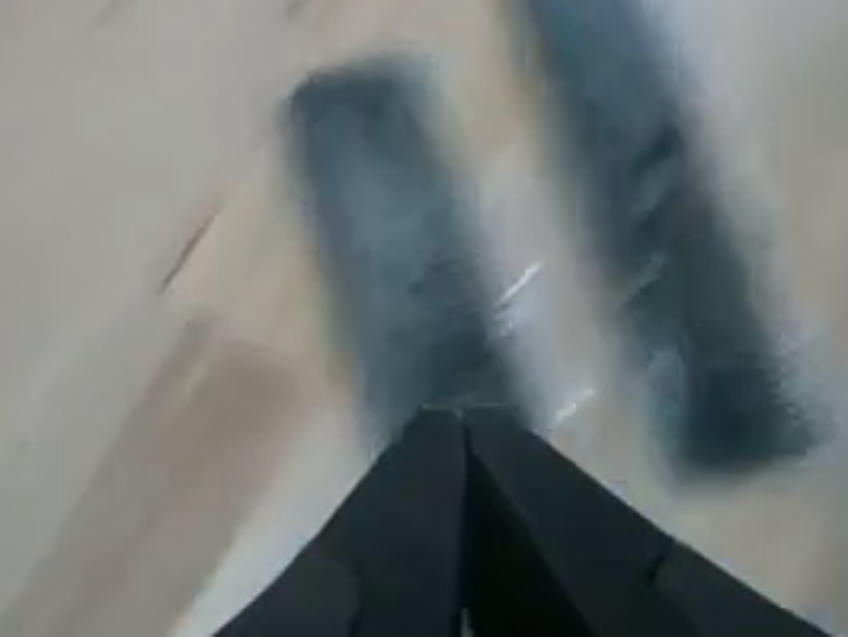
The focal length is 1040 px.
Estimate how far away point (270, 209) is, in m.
0.206
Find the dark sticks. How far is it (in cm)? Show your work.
Position in the image: (632, 168)
Endpoints: (579, 214), (710, 169)
Apparent size = sqrt((710 - 579)**2 + (214 - 169)**2) = 139 px
Actual size ~ 2.8 cm
Depth = focal length * actual size / apparent size = 1040 * 2.8 / 139 = 20.9 cm
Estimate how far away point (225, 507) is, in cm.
18.4
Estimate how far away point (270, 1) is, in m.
0.224
